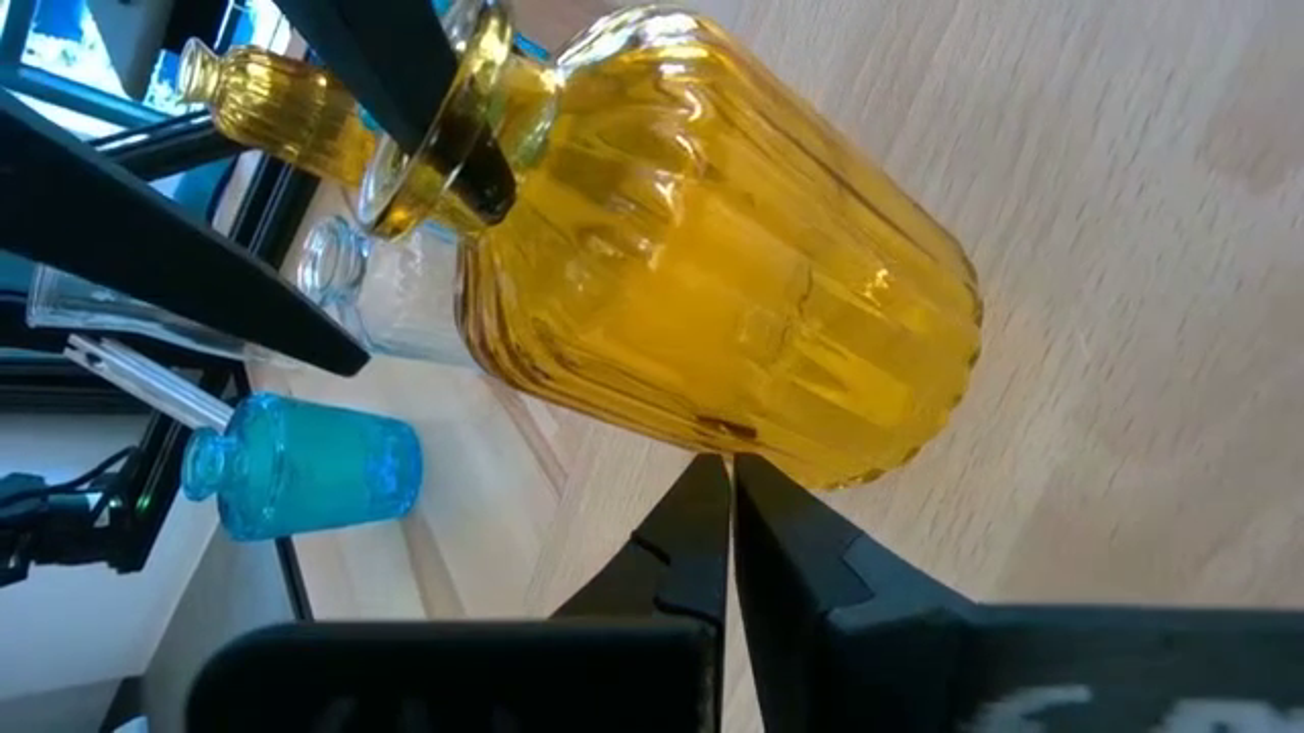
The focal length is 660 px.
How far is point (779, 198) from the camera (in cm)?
9.5
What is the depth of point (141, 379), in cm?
48.4
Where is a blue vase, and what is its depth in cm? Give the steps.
Location: (310, 469)
Endpoints: (301, 402), (301, 532)
Size in the image = 532 - 402 = 130 px
Actual size ≈ 6.2 cm
Distance = focal length × actual size / size in the image = 660 × 6.2 / 130 = 31.5 cm
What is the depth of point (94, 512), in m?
0.605
